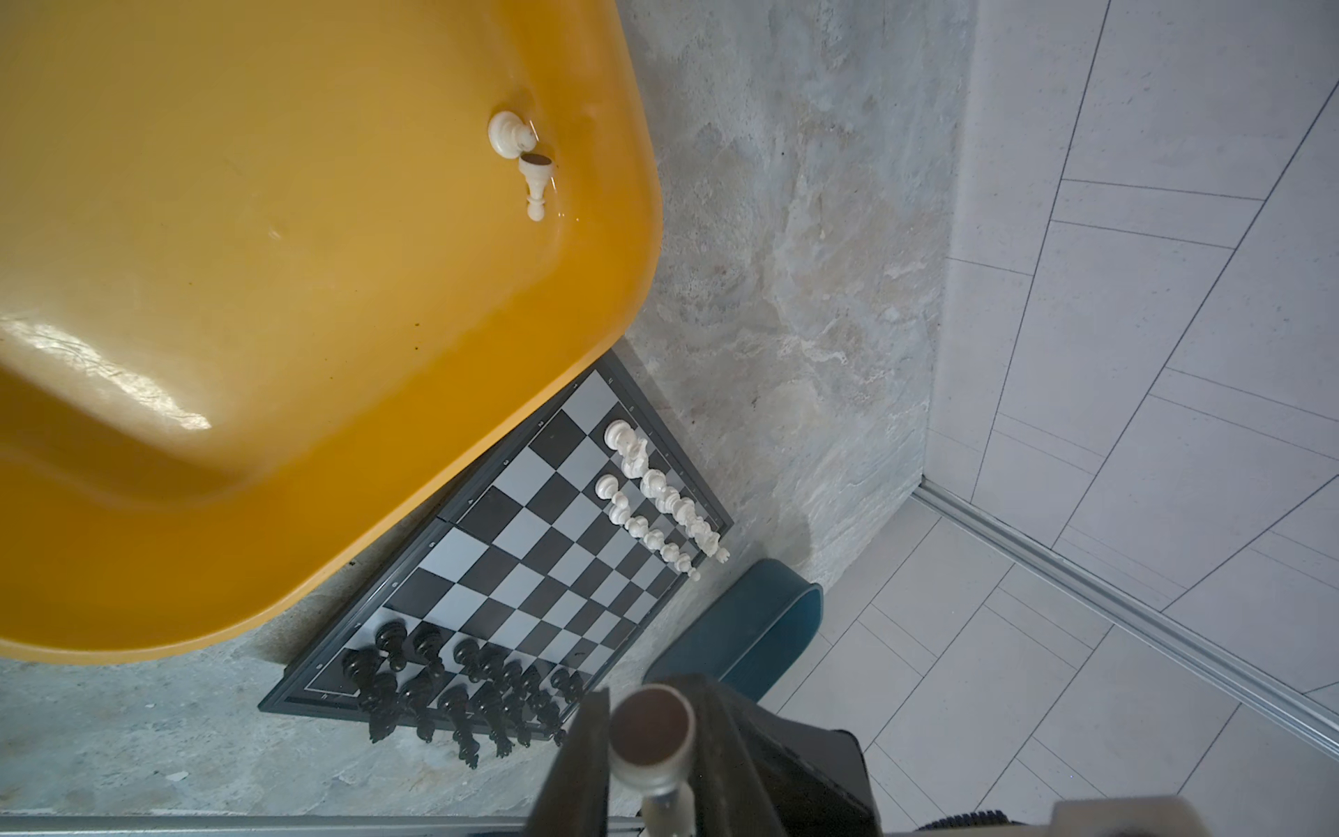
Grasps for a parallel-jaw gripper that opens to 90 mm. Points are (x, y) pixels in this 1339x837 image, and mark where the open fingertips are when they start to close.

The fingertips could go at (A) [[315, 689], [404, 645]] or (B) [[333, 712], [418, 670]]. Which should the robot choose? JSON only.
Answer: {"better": "B", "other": "blocked"}

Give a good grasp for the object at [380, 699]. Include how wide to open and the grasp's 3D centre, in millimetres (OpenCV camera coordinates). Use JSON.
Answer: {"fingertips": [[338, 704], [403, 665]], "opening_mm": 34, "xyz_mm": [-153, 124, 260]}

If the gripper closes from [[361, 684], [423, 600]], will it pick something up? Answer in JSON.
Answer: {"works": false, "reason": "blocked"}

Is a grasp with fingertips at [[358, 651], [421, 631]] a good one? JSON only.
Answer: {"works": true}

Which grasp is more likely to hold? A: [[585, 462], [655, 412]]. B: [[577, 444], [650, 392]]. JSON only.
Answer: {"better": "A", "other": "slips"}

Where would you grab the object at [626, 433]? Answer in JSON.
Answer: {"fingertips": [[601, 461], [637, 414]]}

